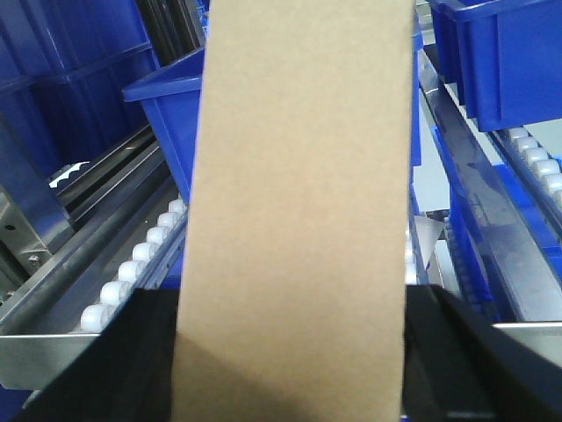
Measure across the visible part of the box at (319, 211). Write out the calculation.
True size ≈ 4.5 cm
Endpoints: (190, 207), (406, 214)
Size in the image = √((406 - 190)² + (214 - 207)²) = 216 px
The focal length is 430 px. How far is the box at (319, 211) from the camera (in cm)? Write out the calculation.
Distance = focal length · true size / size in the image = 430 · 4.5 / 216 = 9.0 cm
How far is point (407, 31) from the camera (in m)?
0.092
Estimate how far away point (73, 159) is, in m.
0.861
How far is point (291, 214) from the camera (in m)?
0.088
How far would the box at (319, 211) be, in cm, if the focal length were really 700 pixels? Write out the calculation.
Distance = focal length · true size / size in the image = 700 · 4.5 / 216 = 14.6 cm
